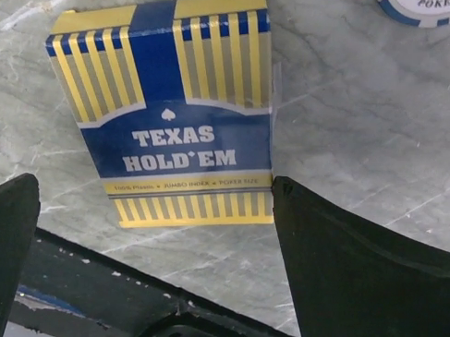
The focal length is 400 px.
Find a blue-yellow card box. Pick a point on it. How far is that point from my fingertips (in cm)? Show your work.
Where the fingertips would meet: pixel (153, 182), depth ≈ 14.9 cm
Blue-yellow card box: pixel (163, 62), depth ≈ 11.8 cm
Forward = object depth - fingertip depth = 11.8 - 14.9 = -3.1 cm
Right of the fingertips ≈ 0.4 cm
Down from the fingertips ≈ -3.9 cm
Distance = sqrt(forward^2 + right^2 + down^2) = sqrt((-3.1)^2 + 0.4^2 + (-3.9)^2) = 5.0 cm
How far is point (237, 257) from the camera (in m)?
0.222
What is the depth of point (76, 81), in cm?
12.6
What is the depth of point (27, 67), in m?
0.149
